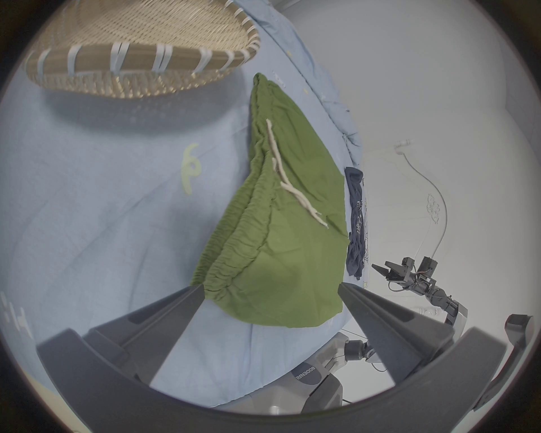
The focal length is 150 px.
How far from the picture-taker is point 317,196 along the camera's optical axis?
0.941 ft

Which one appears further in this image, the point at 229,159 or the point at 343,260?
the point at 343,260

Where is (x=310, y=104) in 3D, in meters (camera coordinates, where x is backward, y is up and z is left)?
(-0.423, 0.392, -0.140)

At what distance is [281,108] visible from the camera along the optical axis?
0.671 ft

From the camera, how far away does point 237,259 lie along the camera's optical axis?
0.117m

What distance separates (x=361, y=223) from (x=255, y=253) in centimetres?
85.0

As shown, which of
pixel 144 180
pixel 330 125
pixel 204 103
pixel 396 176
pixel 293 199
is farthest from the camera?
pixel 396 176

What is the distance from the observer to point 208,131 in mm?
144

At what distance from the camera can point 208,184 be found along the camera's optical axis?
143 mm

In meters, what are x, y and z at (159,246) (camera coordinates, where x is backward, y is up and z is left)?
(-0.102, -0.024, 0.092)

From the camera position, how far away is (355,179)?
2.193 ft

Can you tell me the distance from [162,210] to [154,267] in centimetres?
4.8

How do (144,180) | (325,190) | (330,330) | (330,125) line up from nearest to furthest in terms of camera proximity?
(144,180), (325,190), (330,330), (330,125)

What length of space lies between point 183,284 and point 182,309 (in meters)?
0.057

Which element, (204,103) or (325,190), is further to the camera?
(325,190)

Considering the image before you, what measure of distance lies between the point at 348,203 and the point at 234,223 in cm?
63.1

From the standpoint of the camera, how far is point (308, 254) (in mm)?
266

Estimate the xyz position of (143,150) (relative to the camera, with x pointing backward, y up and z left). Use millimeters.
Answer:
(-94, 57, 110)

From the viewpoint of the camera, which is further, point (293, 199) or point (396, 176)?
point (396, 176)

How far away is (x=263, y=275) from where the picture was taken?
0.432 feet

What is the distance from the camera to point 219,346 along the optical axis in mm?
121

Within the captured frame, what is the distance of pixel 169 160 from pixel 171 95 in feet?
0.254

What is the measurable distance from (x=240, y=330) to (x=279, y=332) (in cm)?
8.7
